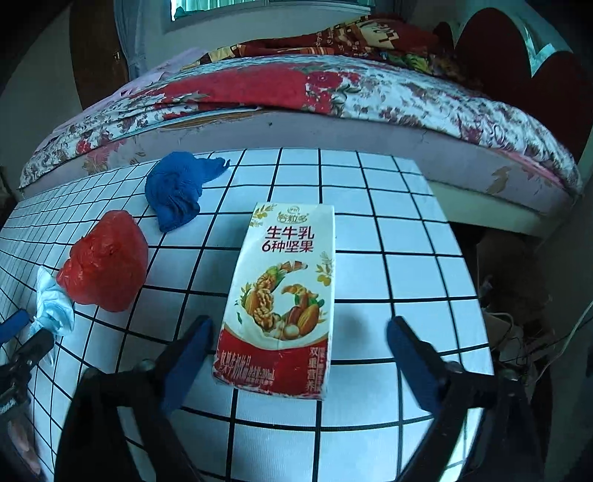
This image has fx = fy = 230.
How wide does the hand have to open to take the milk carton? 4.7 cm
Depth to the milk carton, please. 10.1 cm
Estimate the camera's range to the red bag. 11.0 cm
